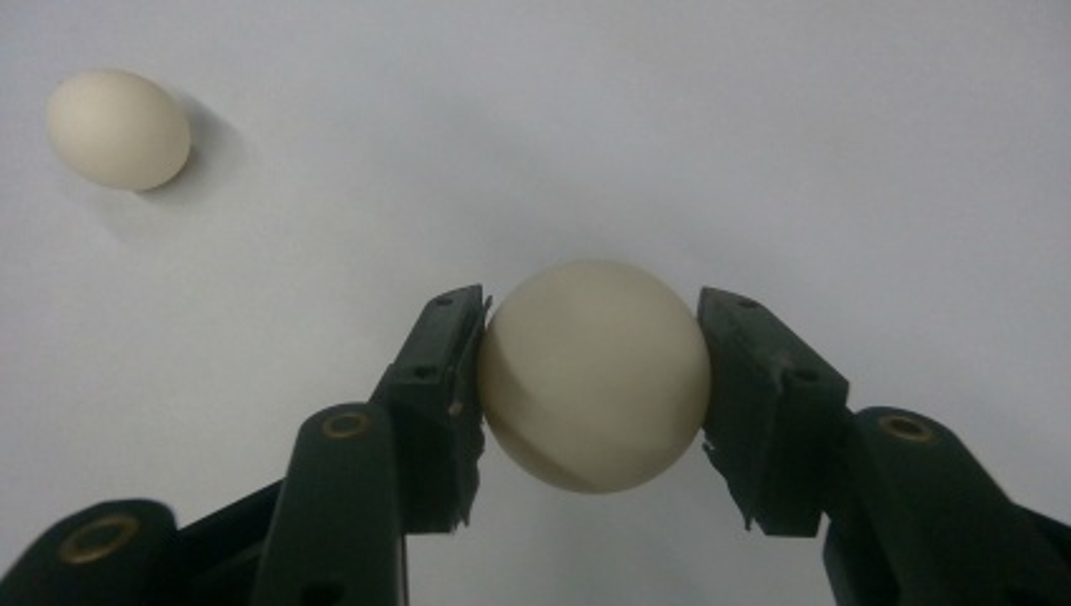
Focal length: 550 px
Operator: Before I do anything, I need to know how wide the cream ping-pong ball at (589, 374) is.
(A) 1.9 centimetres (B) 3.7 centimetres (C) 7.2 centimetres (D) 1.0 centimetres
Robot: B
